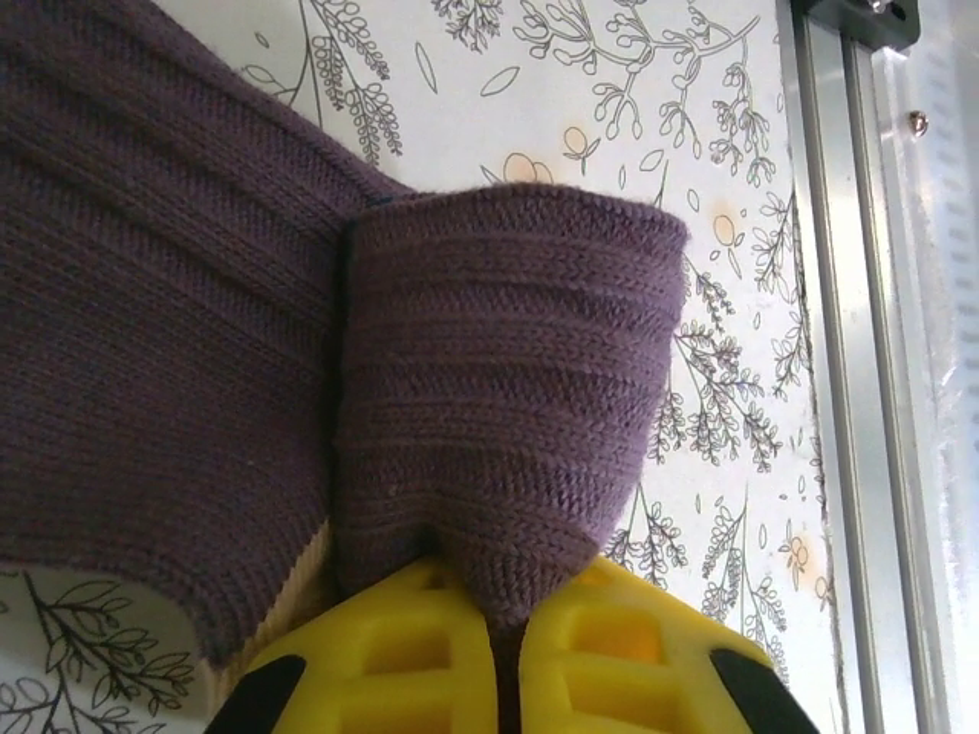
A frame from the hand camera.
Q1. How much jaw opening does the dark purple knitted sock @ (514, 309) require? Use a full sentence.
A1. The real width of the dark purple knitted sock @ (514, 309) is roughly 4.3 cm.

